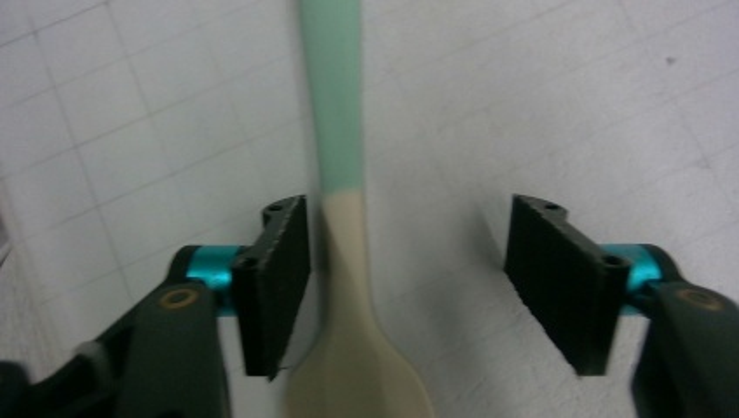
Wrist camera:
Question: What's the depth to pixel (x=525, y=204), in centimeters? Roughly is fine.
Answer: 8 centimeters

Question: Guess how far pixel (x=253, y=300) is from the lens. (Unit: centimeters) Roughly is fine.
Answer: 6 centimeters

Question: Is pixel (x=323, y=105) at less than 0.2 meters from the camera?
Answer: Yes

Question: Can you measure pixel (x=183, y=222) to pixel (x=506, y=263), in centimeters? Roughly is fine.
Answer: 9 centimeters

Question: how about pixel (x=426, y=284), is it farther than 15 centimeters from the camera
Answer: No

